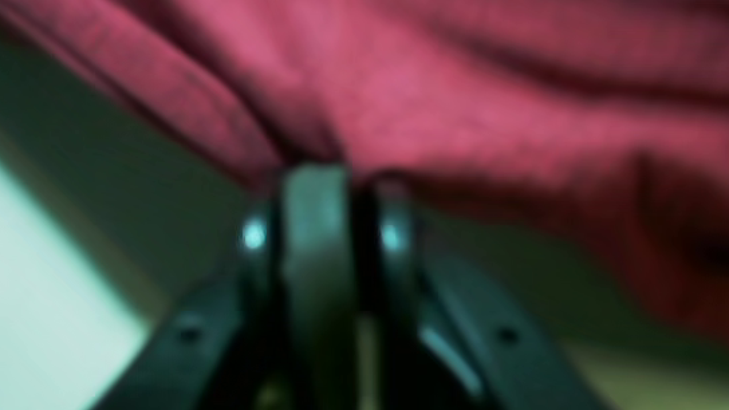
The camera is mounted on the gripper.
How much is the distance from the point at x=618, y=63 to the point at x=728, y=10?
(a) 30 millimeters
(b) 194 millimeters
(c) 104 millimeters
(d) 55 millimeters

(a)

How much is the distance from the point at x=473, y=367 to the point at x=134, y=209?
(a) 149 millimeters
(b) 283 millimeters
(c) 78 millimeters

(a)

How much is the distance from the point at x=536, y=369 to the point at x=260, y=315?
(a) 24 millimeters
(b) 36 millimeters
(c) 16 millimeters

(b)

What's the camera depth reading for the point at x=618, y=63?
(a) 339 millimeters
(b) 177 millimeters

(b)

